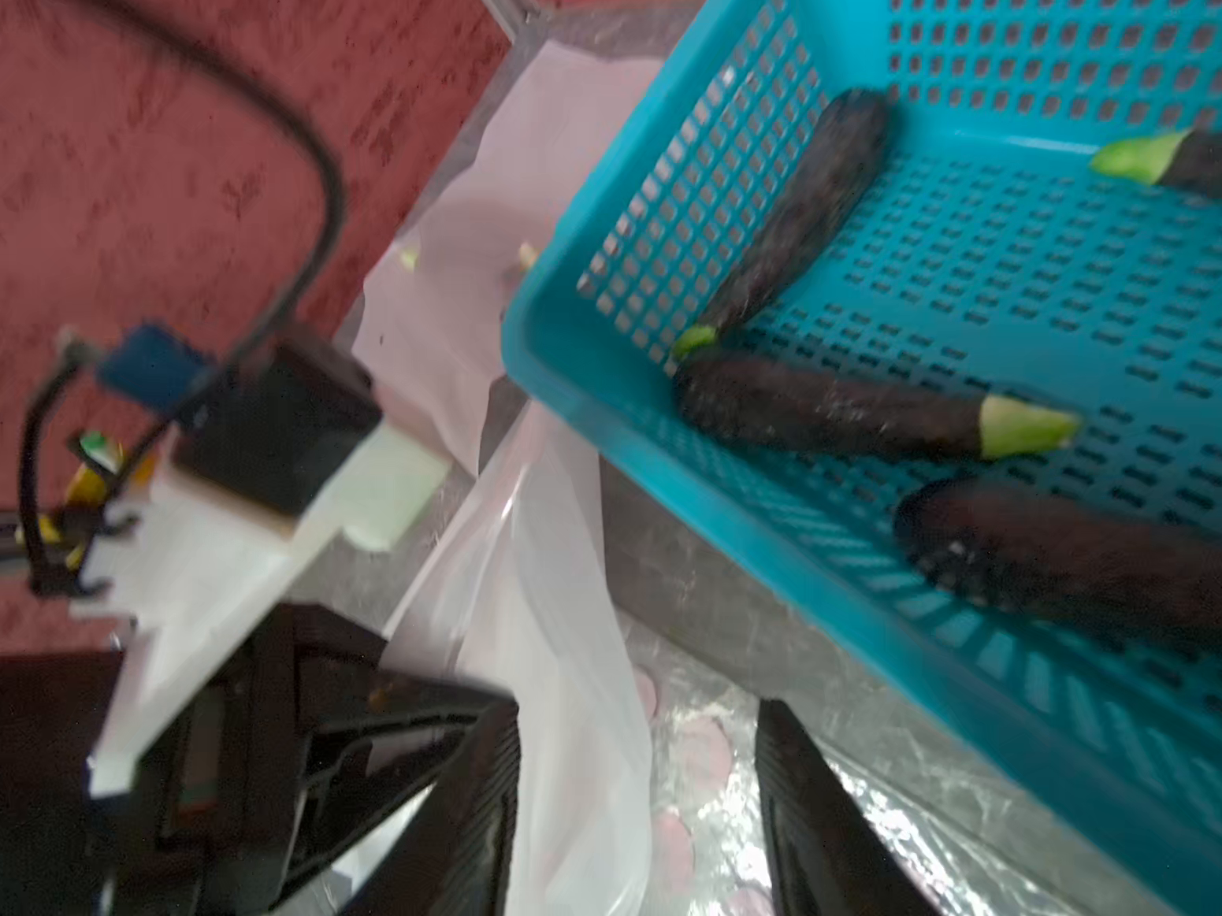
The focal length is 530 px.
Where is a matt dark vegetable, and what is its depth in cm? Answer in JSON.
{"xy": [1011, 547], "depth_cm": 17.8}
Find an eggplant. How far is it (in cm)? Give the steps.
Location: (843, 159)
Opposite edges: (767, 216), (821, 251)
Size in pixels = √((821 − 767)² + (251 − 216)²) = 64 px
True size ≈ 3.2 cm
Distance = focal length × true size / size in pixels = 530 × 3.2 / 64 = 26.5 cm
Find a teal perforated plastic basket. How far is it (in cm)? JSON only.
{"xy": [1005, 271], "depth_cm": 23.8}
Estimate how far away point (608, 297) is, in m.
0.254
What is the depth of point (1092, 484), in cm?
20.0
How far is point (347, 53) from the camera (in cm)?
52.7
